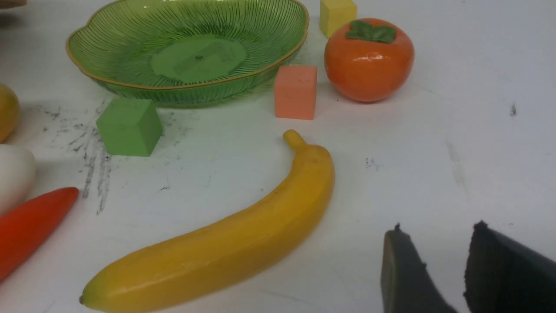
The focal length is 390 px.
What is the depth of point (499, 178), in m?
0.294
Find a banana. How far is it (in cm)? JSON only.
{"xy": [178, 270], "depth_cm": 21.5}
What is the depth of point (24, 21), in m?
0.545
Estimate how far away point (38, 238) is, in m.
0.258
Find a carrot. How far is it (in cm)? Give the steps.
Location: (29, 223)
Opposite edges: (13, 209), (44, 241)
Span in pixels = sqrt((44 - 13)^2 + (241 - 209)^2) = 45 px
Actual span: about 2.8 cm
Distance = focal length * actual span / span in pixels = 390 * 2.8 / 45 = 24.3 cm
